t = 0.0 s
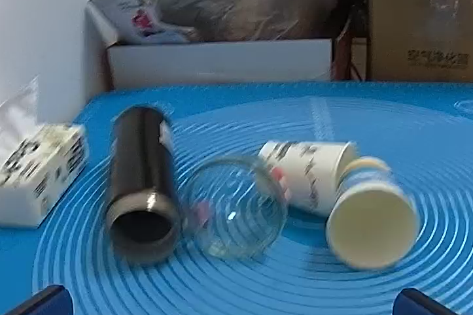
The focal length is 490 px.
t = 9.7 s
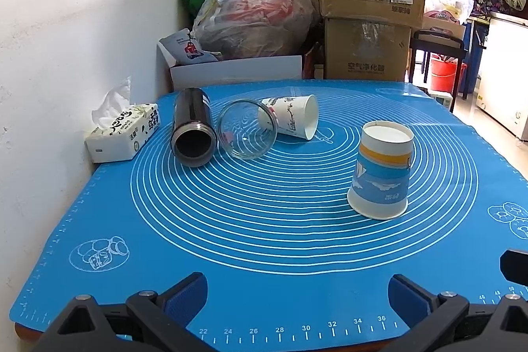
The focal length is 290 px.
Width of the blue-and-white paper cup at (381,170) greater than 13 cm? No.
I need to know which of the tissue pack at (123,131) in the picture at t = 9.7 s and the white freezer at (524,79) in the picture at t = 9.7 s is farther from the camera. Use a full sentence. Of the tissue pack at (123,131) in the picture at t = 9.7 s and the white freezer at (524,79) in the picture at t = 9.7 s, the one farther from the camera is the white freezer.
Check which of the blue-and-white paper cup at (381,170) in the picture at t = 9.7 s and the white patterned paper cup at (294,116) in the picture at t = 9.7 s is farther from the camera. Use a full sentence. Given the blue-and-white paper cup at (381,170) in the picture at t = 9.7 s and the white patterned paper cup at (294,116) in the picture at t = 9.7 s, the farther one from the lens is the white patterned paper cup.
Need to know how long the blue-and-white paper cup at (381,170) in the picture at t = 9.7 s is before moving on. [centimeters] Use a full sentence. Based on the photo, the length of the blue-and-white paper cup at (381,170) in the picture at t = 9.7 s is estimated at 10.4 cm.
